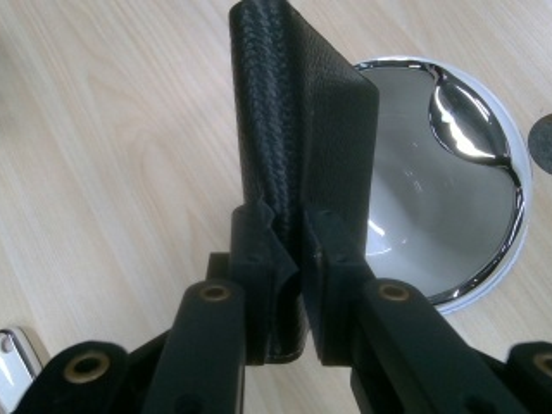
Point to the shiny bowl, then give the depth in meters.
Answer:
[440, 199], 0.245 meters

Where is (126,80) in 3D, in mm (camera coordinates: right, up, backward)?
(-125, 106, -304)

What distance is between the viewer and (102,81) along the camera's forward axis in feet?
1.007

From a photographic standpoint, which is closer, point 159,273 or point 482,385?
point 482,385

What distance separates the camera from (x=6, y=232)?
29.1 centimetres

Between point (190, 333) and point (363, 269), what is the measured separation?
36 millimetres

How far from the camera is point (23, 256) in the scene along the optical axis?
0.938ft

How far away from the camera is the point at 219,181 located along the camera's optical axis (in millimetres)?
287

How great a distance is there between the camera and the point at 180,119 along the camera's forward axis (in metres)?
0.294

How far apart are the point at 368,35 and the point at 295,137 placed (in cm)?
25.0

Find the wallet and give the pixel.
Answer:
[304,121]

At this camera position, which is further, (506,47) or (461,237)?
(506,47)

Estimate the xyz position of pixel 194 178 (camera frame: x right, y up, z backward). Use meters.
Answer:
(-0.064, 0.022, -0.288)

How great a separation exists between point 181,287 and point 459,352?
24.4cm

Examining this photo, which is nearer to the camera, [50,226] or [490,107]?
[490,107]

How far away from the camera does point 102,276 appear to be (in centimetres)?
27.9

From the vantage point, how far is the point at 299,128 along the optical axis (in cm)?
9.7

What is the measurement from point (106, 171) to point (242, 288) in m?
0.261

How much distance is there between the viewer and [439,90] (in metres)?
0.174
